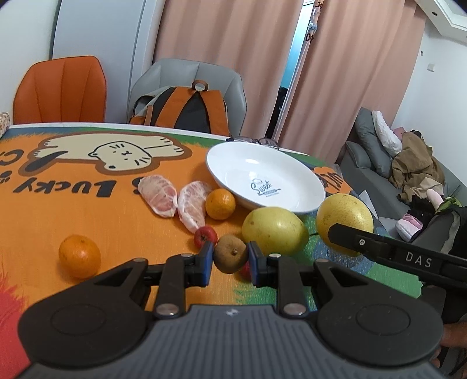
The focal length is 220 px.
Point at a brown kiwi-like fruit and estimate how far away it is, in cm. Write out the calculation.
Position in the image: (231, 254)
Endpoints: (217, 268), (241, 240)
Size in the image = √((241 − 217)² + (268 − 240)²) = 37 px
True size ≈ 2.3 cm
Distance = focal length × true size / size in the image = 220 × 2.3 / 37 = 13.7 cm
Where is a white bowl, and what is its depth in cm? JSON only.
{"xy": [261, 177], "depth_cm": 39.5}
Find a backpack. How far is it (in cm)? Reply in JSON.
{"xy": [185, 108], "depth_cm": 70.8}
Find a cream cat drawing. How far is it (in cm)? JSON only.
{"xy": [116, 153], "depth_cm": 35.3}
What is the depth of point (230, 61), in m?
1.329
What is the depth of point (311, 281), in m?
0.093
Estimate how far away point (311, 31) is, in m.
1.191
